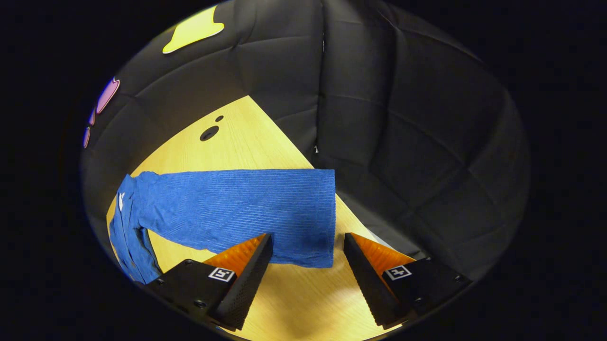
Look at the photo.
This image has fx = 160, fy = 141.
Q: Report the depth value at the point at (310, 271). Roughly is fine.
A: The camera is 12 cm from the point at (310, 271).
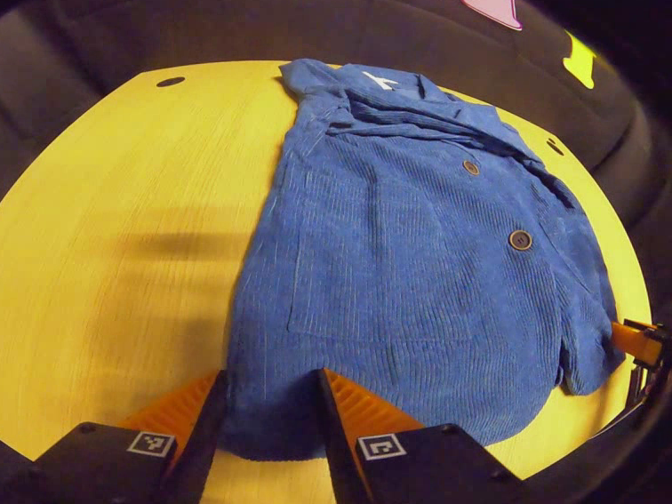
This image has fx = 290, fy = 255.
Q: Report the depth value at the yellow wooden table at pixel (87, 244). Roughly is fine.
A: The camera is 17 cm from the yellow wooden table at pixel (87, 244).
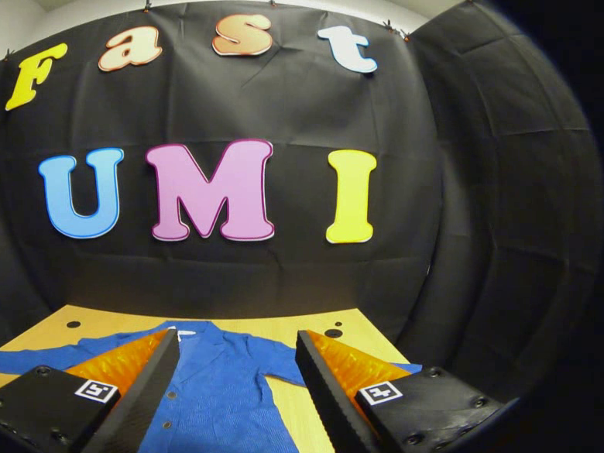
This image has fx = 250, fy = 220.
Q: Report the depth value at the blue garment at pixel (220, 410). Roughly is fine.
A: The camera is 35 cm from the blue garment at pixel (220, 410).
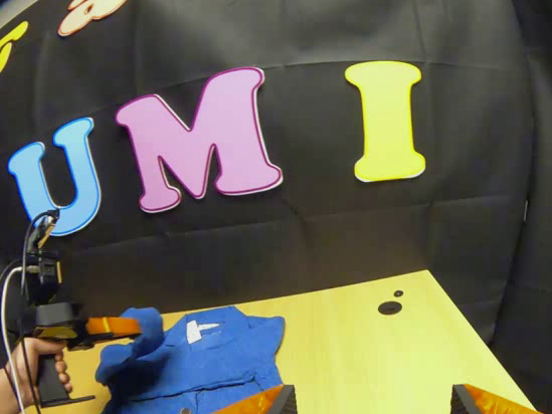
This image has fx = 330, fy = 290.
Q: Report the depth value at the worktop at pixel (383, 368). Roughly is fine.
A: The camera is 47 cm from the worktop at pixel (383, 368).
